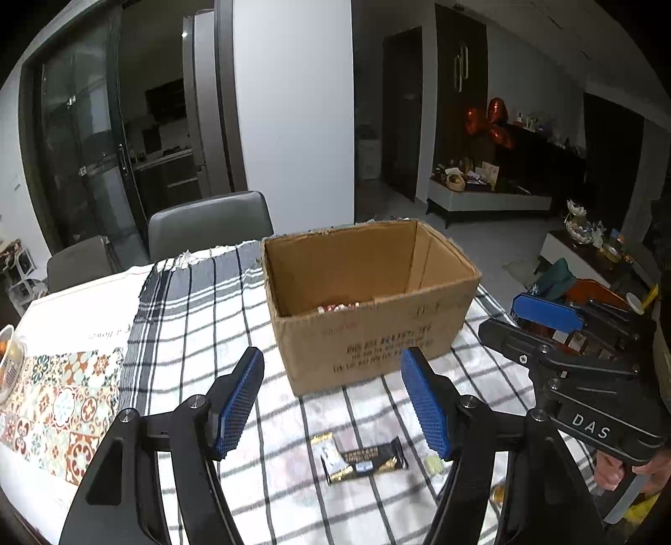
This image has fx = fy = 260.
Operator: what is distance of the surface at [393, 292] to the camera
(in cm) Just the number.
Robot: 43.6
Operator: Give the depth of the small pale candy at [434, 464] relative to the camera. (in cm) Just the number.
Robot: 22.2
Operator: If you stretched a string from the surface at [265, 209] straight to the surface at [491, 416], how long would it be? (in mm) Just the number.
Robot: 684
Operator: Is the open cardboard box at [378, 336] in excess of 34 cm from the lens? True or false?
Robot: false
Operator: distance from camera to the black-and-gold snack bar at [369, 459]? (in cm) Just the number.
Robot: 23.4
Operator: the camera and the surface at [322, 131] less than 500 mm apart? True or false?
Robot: false
